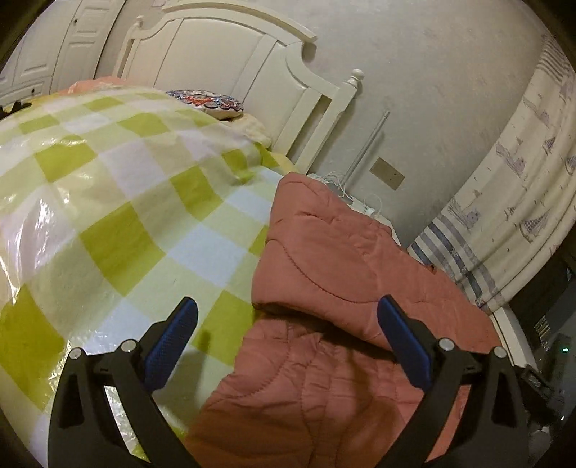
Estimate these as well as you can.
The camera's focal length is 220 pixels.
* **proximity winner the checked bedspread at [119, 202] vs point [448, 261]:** The checked bedspread at [119, 202].
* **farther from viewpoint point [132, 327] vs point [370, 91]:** Point [370, 91].
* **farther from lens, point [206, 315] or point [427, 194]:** Point [427, 194].
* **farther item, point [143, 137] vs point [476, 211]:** Point [476, 211].
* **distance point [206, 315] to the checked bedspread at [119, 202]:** 111 mm.
